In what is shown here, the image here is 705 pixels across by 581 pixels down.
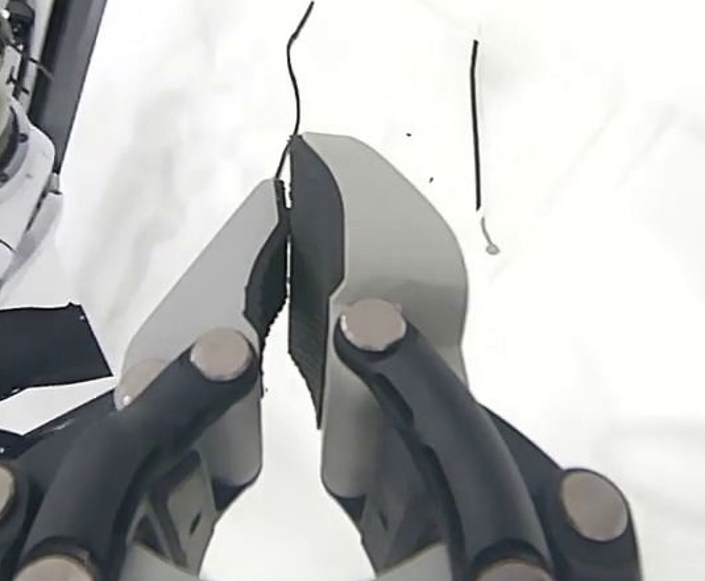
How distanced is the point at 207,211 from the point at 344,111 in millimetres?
144

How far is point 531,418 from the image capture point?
0.277 m

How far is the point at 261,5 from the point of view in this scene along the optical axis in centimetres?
36.7

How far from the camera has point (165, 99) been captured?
18.04 inches

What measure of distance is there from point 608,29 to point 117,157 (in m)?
0.416

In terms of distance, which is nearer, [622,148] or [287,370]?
[622,148]

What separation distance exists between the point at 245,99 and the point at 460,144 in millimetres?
165

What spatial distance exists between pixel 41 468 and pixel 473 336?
0.750 ft

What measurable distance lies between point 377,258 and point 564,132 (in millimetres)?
182

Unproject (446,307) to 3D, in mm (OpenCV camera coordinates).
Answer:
(12, 3, 92)

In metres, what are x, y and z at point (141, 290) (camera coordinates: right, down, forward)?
(-0.167, 0.004, 0.508)

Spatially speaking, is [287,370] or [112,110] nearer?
[287,370]

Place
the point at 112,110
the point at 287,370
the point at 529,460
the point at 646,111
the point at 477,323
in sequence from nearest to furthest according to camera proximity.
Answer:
the point at 529,460, the point at 646,111, the point at 477,323, the point at 287,370, the point at 112,110

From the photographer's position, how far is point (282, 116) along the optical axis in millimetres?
365

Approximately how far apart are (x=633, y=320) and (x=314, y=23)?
219 millimetres

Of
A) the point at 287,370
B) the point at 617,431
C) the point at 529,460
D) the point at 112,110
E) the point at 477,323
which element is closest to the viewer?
the point at 529,460

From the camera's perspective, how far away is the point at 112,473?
0.242 ft

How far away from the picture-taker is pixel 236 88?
0.394 meters

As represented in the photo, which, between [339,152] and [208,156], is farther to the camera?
[208,156]

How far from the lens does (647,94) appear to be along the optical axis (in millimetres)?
223

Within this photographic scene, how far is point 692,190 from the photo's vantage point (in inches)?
8.63

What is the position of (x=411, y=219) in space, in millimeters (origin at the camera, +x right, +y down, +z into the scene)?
(8, -10, 97)

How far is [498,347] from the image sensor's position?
283 mm
